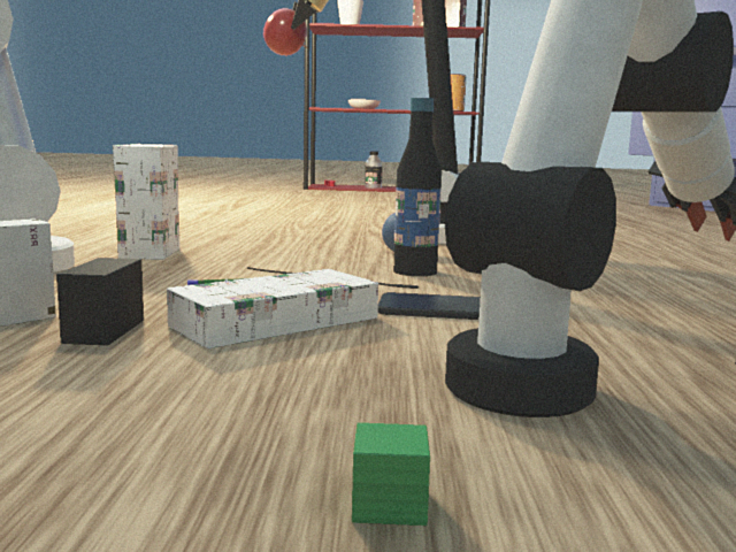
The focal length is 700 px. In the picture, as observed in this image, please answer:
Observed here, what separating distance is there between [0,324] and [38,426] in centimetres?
25.4

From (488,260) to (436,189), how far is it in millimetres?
444

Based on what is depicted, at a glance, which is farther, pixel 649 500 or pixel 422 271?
pixel 422 271

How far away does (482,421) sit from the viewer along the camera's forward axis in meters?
0.454

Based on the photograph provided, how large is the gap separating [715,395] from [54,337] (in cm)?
54.1

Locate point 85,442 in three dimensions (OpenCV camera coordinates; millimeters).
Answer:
(-166, 97, 408)

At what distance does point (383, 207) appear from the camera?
5.961 feet

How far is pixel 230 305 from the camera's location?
23.46 inches

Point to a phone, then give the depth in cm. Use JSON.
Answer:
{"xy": [429, 305], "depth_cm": 73.1}

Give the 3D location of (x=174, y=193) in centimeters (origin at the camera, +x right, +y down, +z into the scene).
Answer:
(-29.1, -12.3, 104.5)

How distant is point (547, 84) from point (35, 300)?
49.8cm

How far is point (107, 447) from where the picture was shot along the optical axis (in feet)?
1.318

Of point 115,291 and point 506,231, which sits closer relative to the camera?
point 506,231

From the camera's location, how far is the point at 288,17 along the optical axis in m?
1.233

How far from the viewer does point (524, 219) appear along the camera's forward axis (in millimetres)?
446

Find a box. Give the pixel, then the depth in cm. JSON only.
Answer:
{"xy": [269, 306], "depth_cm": 62.1}

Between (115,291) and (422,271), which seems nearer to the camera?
(115,291)

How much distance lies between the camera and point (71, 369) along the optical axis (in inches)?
20.88

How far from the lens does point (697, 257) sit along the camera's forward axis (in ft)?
3.766
